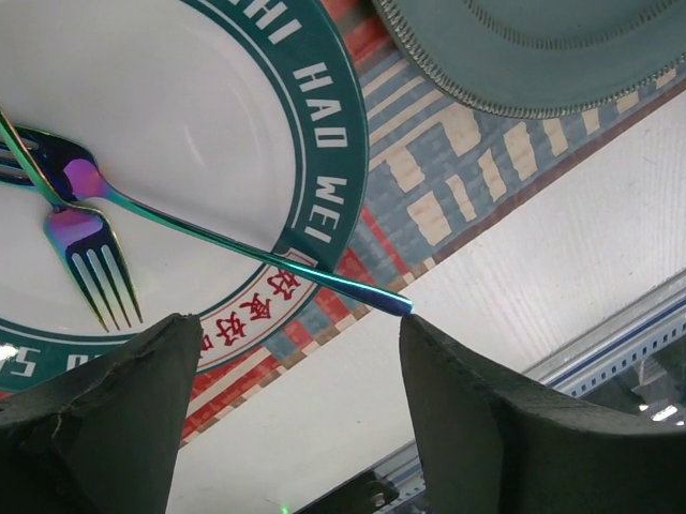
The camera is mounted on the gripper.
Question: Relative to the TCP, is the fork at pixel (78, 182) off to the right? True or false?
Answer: false

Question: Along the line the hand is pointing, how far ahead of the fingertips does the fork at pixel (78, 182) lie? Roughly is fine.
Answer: about 5 centimeters

